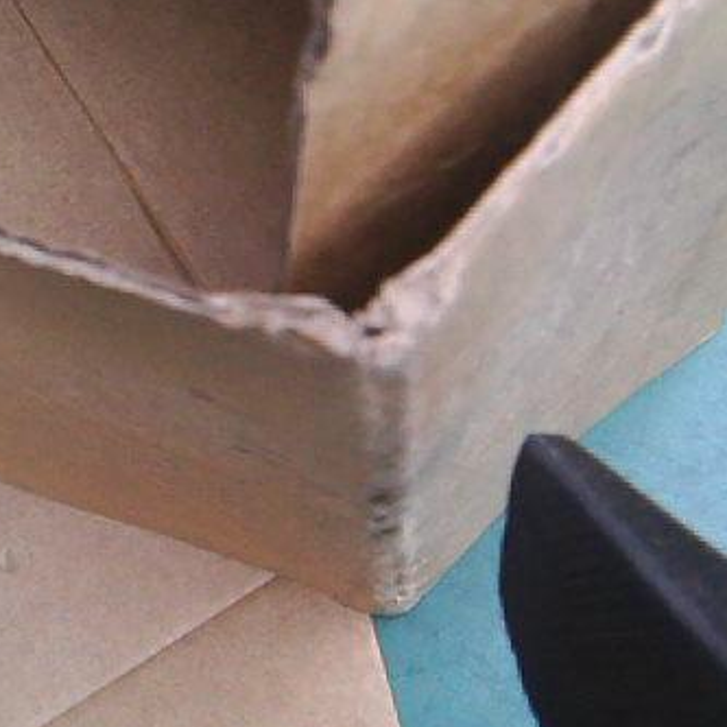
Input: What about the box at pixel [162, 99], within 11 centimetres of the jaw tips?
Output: no
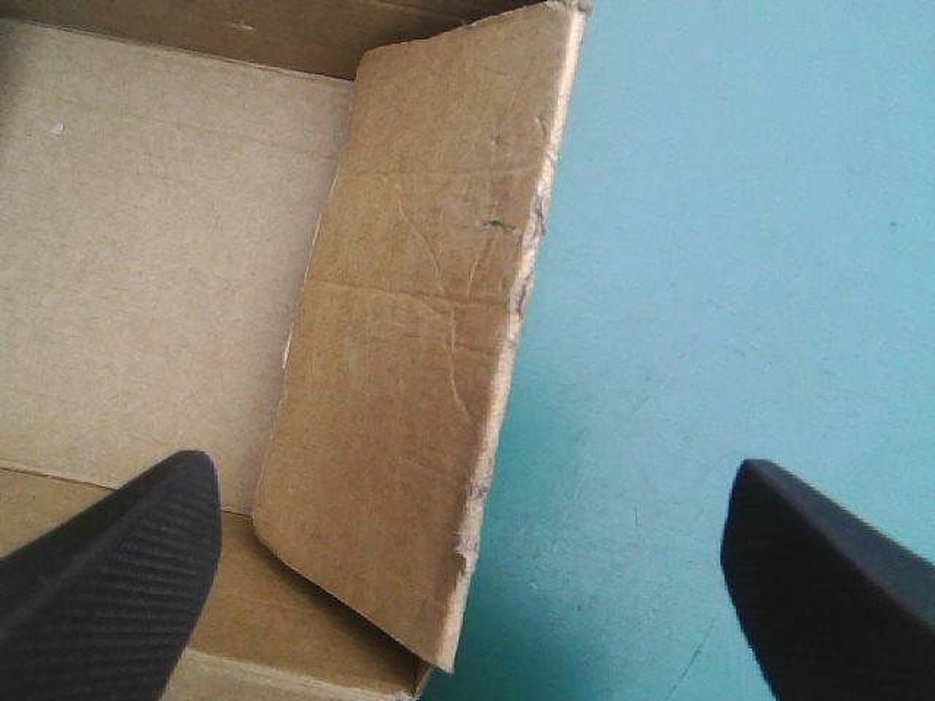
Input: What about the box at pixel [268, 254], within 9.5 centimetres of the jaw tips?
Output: no
